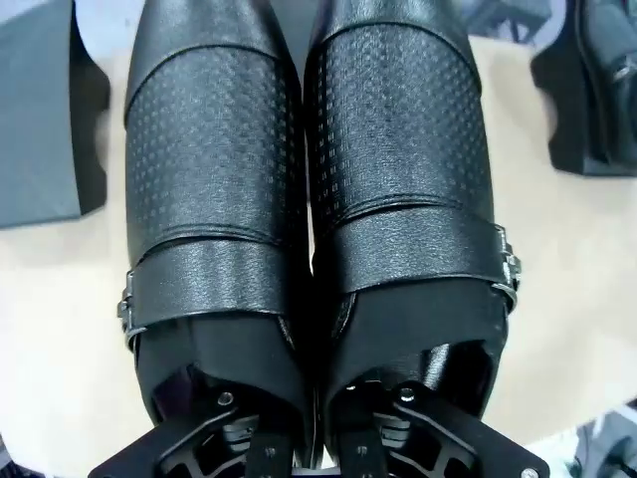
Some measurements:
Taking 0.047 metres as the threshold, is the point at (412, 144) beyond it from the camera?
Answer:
Yes
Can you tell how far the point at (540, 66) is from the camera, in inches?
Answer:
15.4
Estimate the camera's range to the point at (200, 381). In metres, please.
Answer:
0.098
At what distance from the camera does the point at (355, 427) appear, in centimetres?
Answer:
9.0
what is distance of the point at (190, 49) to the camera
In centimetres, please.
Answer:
10.7
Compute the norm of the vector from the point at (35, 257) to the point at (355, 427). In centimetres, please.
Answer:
47.0
